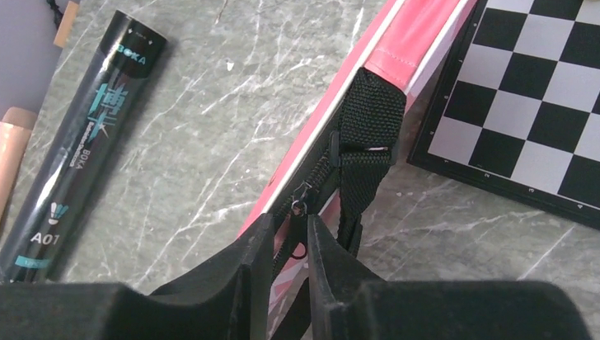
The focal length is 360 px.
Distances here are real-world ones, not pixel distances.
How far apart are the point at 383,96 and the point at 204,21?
408 mm

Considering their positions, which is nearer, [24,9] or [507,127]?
[507,127]

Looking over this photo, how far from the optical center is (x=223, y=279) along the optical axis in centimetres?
8.0

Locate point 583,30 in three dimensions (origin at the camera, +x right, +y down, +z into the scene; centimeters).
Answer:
(23.5, -11.6, 29.4)

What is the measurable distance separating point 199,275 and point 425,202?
297mm

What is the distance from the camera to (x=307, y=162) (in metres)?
0.148

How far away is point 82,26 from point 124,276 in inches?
15.59

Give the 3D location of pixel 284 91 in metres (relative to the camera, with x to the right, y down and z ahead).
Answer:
(-0.018, -0.091, 0.415)

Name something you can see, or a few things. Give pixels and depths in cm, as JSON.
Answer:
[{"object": "black strap", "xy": [368, 136], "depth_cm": 14.0}]

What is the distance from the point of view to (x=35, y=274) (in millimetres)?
480

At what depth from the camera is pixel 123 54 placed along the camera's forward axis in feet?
1.449

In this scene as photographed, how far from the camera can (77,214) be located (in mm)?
492

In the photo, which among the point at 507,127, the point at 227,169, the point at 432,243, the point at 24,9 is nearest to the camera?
the point at 507,127

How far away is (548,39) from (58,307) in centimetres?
37.9

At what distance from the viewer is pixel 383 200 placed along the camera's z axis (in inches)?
14.10

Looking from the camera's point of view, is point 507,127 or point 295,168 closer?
point 295,168

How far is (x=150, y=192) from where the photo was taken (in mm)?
470

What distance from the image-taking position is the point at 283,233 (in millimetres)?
152
